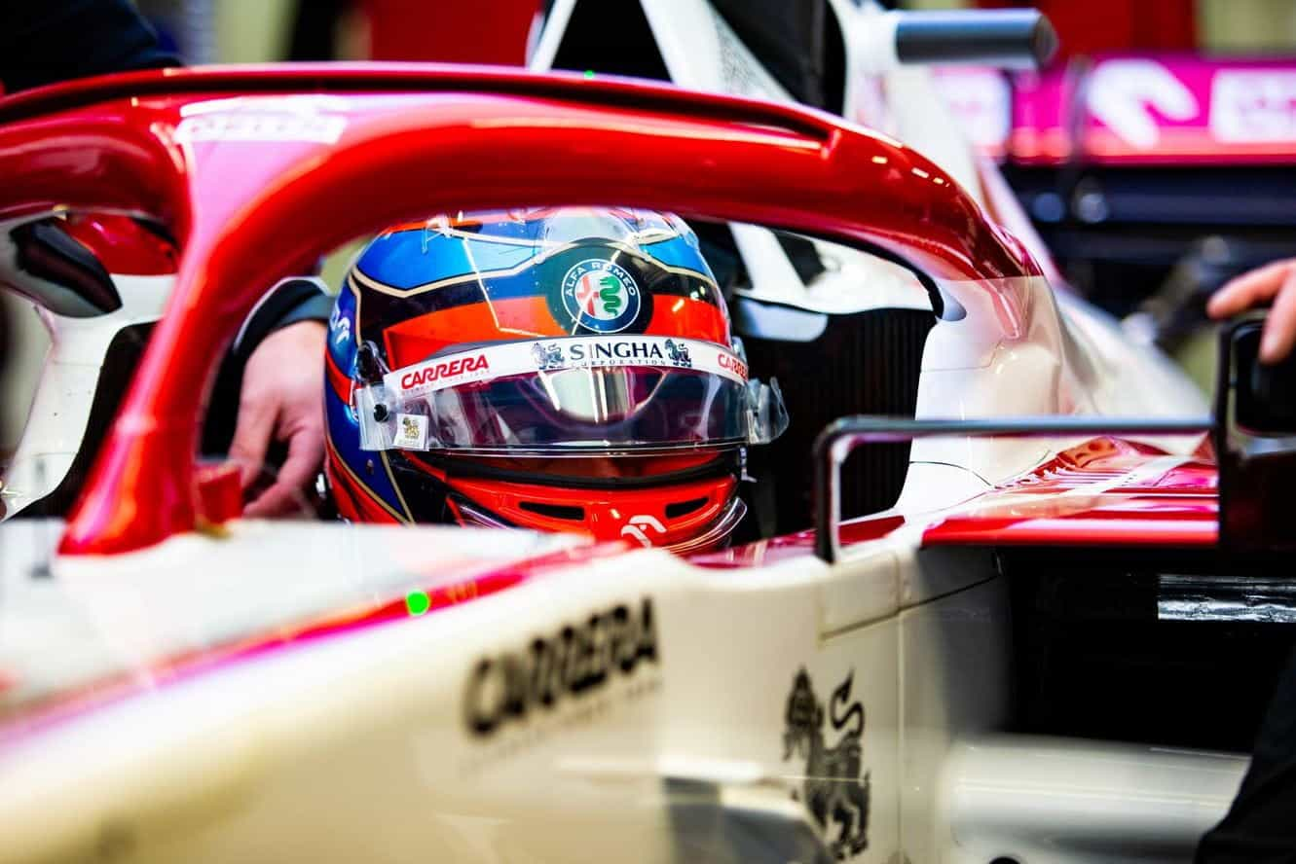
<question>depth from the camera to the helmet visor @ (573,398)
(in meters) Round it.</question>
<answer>1.38 meters</answer>
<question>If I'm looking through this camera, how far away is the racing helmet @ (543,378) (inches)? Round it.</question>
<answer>54 inches</answer>
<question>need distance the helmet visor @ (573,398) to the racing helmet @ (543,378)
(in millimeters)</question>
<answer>21 millimeters</answer>
